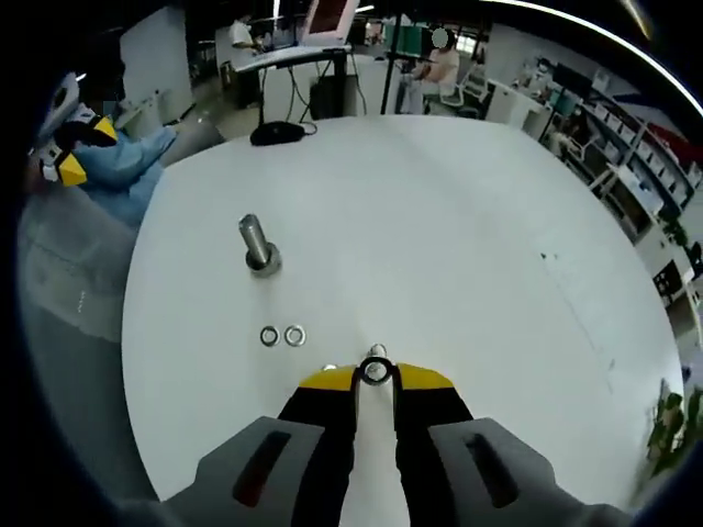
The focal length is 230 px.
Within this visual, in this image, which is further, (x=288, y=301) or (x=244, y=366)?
(x=288, y=301)

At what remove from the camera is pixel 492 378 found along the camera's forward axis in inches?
7.08

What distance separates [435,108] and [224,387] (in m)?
3.528

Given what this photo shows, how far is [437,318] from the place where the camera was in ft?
0.700

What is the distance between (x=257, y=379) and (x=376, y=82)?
2146 mm

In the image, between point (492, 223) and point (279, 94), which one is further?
point (279, 94)

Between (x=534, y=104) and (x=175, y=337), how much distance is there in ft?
12.964

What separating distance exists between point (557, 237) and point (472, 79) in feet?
11.399

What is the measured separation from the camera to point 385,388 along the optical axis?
0.174m

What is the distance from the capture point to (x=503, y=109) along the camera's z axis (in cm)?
219.7

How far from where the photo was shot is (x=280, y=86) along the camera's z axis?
143.7 centimetres

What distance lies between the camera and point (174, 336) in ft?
0.558

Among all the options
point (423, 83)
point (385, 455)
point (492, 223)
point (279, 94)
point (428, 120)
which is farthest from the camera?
point (423, 83)

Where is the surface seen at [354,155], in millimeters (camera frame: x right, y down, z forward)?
(-23, -184, 369)

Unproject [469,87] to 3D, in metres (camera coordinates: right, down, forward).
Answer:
(1.478, -2.546, 2.410)

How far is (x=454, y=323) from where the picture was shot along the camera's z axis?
0.695 feet

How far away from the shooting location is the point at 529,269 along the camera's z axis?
0.855 ft
